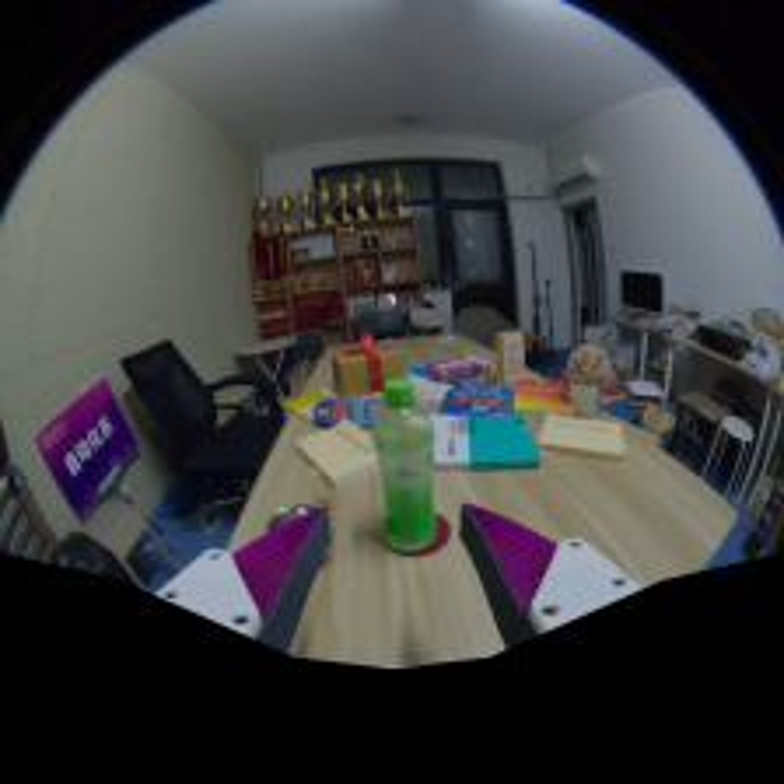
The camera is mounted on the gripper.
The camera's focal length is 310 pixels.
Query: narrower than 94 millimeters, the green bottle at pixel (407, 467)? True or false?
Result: true
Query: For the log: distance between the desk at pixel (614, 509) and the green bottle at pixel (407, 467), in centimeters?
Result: About 32.2 centimeters, straight-line.
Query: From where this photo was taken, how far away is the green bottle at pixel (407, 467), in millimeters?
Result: 290 millimeters, roughly.
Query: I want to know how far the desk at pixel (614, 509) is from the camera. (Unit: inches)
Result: Maybe 12.9 inches.
